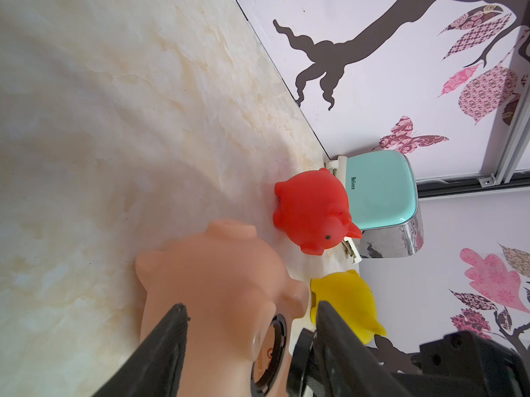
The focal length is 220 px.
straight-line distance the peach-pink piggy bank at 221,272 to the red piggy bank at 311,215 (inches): 7.9
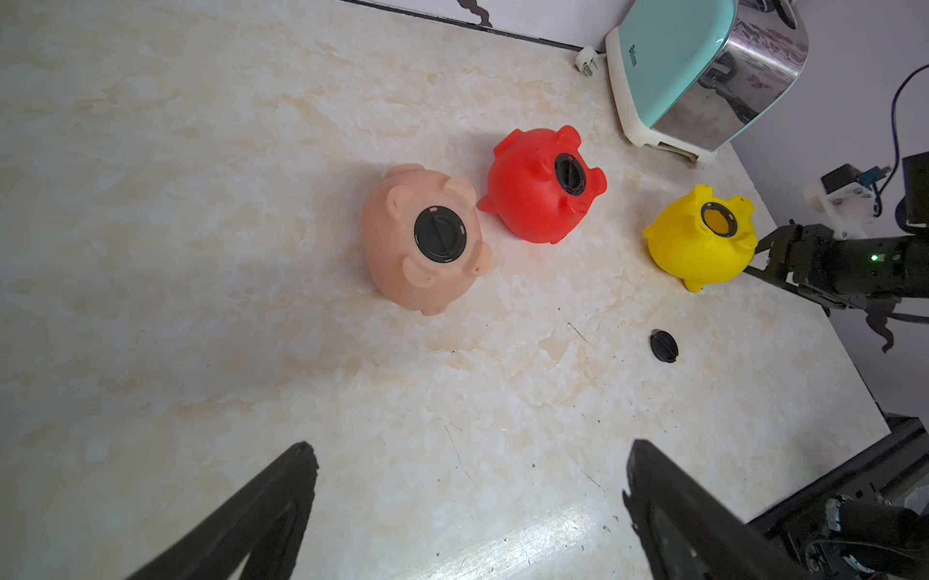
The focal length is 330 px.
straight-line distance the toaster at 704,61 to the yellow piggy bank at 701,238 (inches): 9.3
